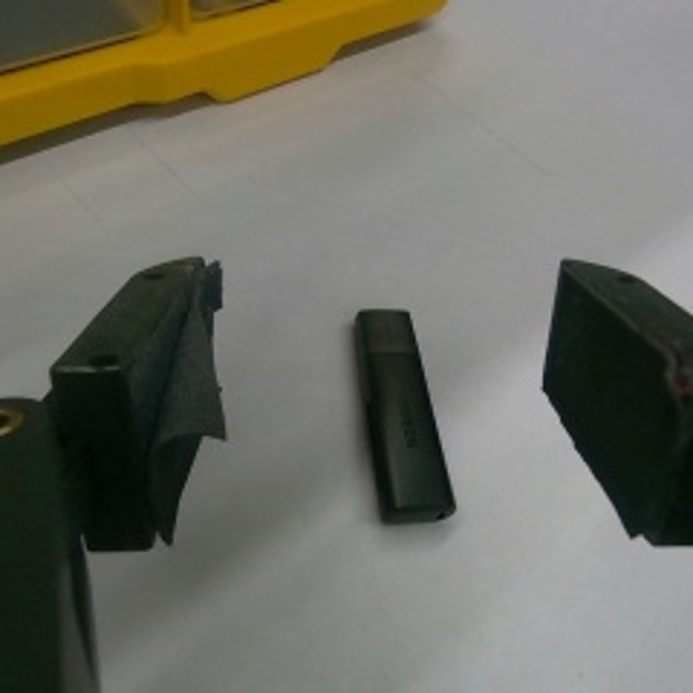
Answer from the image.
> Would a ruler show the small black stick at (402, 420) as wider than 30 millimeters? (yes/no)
no
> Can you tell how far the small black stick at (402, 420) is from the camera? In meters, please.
approx. 0.160 meters
